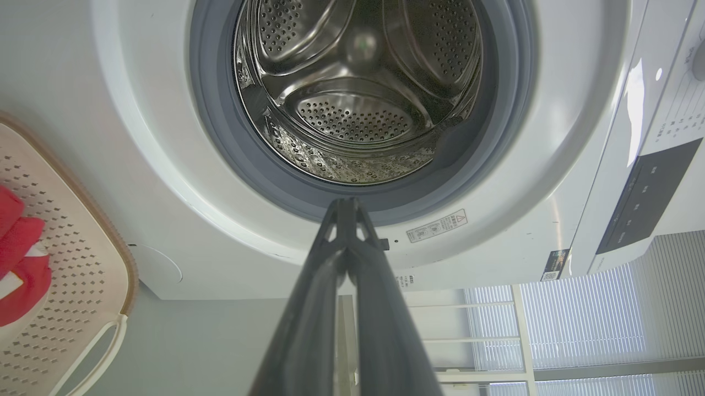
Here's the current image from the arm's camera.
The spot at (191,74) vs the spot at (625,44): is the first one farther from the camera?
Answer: Yes.
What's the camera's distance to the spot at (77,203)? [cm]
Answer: 32.2
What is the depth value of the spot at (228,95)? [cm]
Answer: 32.8
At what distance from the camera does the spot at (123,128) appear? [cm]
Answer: 30.4
